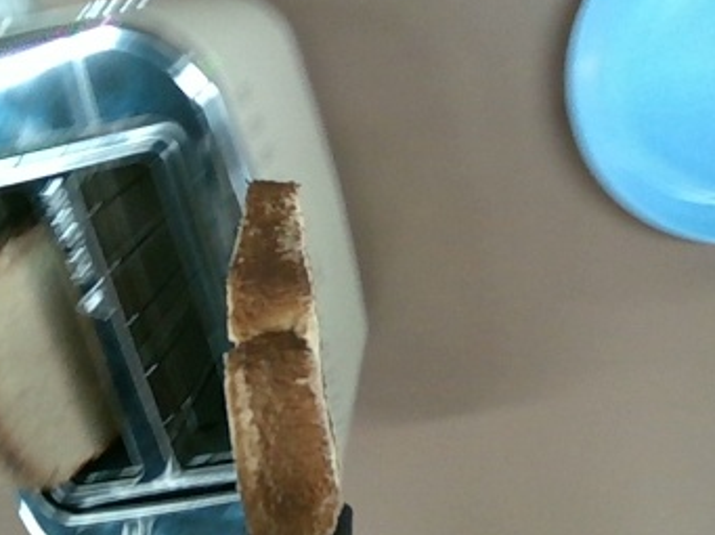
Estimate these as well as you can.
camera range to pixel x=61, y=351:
34 cm.
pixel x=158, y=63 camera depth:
29 cm.
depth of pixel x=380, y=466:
56 cm.
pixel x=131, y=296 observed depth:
34 cm.
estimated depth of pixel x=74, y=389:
34 cm.
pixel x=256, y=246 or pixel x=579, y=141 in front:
Pixel x=256, y=246.
